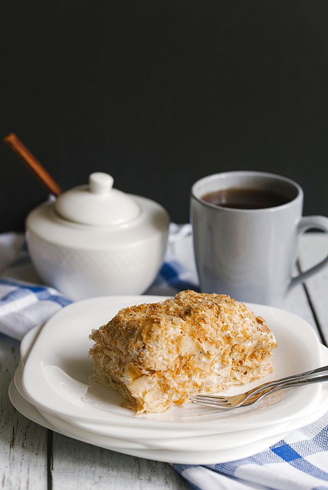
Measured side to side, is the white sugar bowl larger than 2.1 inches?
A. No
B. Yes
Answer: B
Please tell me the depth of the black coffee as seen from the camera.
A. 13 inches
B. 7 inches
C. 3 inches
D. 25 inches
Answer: D
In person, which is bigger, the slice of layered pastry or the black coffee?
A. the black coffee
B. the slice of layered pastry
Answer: B
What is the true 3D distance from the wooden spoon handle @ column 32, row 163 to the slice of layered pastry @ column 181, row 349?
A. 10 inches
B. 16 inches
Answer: A
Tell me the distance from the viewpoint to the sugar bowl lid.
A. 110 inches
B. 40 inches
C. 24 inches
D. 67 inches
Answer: C
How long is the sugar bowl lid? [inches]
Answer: 3 inches
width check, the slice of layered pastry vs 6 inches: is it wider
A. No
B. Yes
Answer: A
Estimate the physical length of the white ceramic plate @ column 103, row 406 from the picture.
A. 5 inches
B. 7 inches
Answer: B
